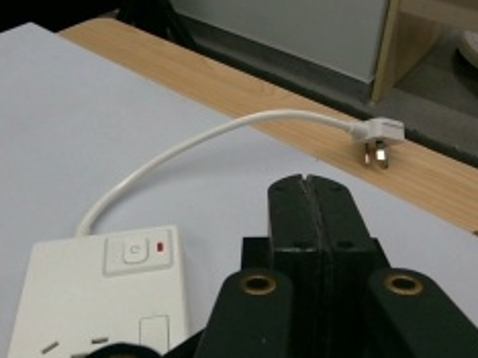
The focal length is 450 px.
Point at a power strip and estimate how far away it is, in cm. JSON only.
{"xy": [103, 297], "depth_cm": 23.2}
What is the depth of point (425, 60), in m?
1.759
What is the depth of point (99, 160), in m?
0.348
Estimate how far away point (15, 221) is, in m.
0.301
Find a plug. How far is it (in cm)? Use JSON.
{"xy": [376, 131], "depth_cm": 35.9}
